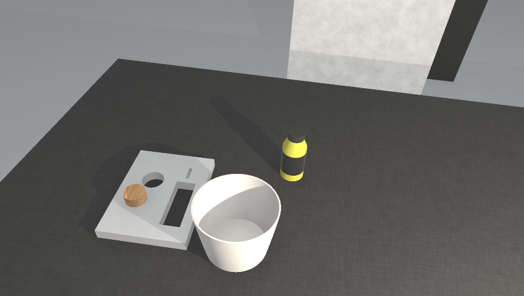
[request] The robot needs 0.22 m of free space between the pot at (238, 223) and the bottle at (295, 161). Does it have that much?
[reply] no
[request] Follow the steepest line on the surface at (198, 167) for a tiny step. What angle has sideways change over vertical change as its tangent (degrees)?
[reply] 90°
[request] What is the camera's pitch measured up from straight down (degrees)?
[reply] 49°
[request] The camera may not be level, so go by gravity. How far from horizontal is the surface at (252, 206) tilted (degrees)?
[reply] 81°
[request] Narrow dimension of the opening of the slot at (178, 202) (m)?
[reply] 0.03 m
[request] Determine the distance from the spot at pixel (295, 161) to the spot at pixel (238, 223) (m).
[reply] 0.15 m
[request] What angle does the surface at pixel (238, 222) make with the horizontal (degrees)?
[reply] 0°
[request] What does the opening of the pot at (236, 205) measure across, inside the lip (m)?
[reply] 0.12 m
